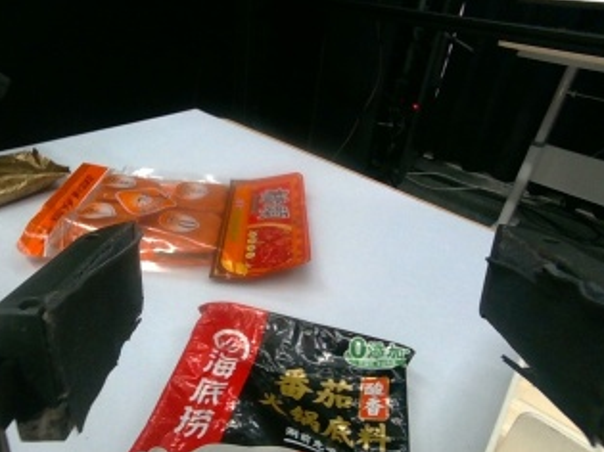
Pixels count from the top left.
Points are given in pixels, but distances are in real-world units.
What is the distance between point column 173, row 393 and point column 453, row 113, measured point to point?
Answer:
~219.3cm
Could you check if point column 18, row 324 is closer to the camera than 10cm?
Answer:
yep
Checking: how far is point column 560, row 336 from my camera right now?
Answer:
~7.3cm
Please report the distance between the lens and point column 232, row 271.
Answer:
~35.6cm
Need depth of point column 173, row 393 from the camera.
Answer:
~23.4cm
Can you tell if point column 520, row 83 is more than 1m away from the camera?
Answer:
yep
